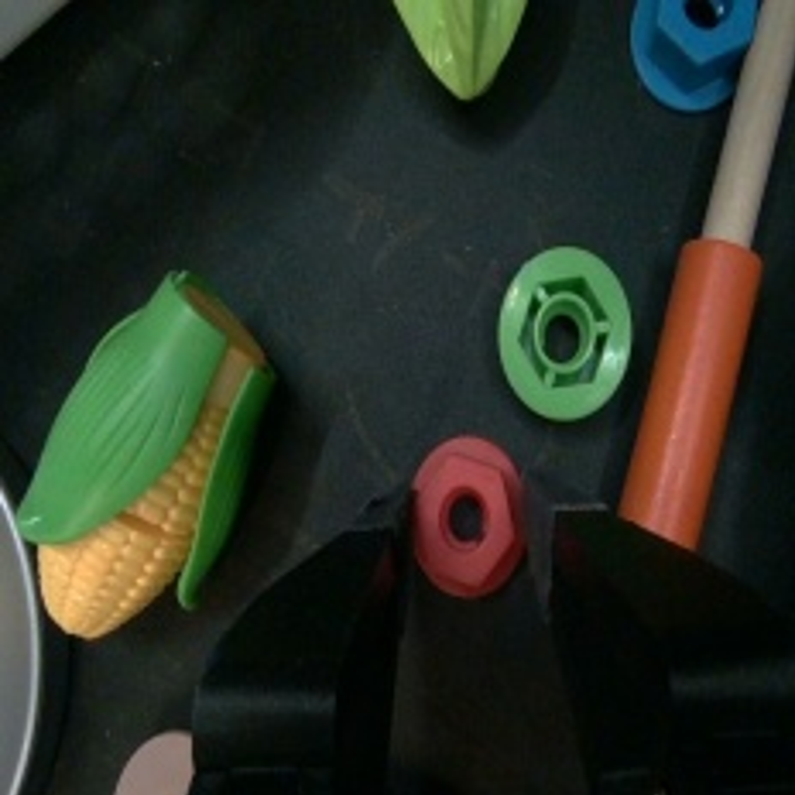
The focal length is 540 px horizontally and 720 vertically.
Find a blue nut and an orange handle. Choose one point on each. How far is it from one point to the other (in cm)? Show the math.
Blue nut: pixel (683, 42), depth ≈ 13.6 cm
Orange handle: pixel (704, 354), depth ≈ 12.8 cm
Offset across the image ≈ 6.0 cm
Depth offset = 13.6 - 12.8 = 0.8 cm
Distance = √(offset across the image² + depth offset²) = √(6.0² + 0.8²) = 6.1 cm
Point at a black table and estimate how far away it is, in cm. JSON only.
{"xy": [310, 207], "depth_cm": 15.7}
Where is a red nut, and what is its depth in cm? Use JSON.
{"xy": [464, 512], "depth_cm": 14.5}
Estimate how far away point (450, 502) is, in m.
0.140
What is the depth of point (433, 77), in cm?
15.4
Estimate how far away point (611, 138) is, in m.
0.146
